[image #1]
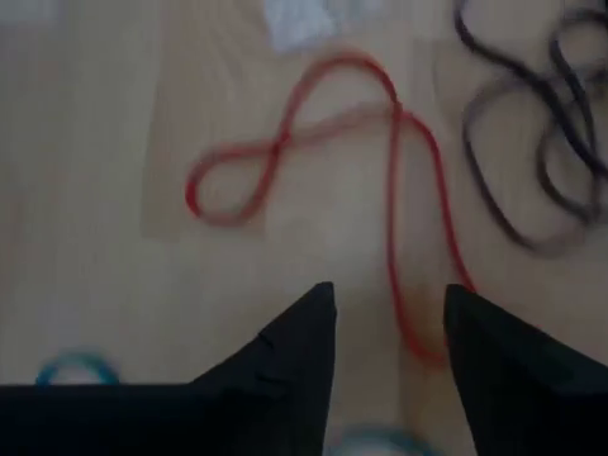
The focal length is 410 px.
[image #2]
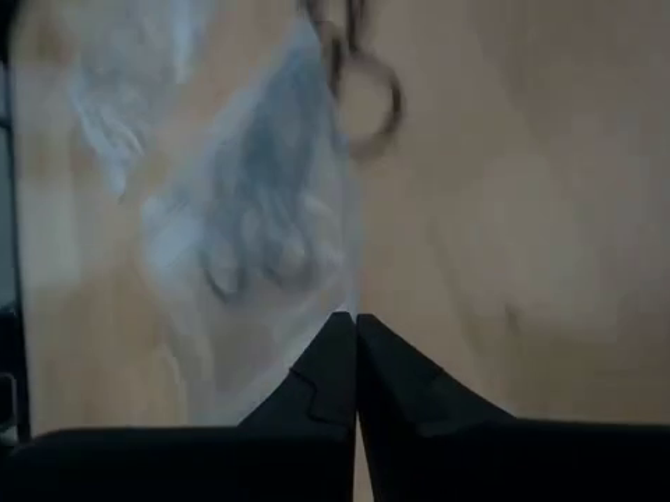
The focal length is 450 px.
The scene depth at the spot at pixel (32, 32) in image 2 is four hundred fifty-three millimetres.
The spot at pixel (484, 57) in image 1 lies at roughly one hundred twenty millimetres from the camera.
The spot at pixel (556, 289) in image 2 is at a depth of one hundred thirty-four millimetres.
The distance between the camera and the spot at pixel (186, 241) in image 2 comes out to two hundred forty-seven millimetres.
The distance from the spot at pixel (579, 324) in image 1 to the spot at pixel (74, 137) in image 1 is one hundred sixty-eight millimetres.
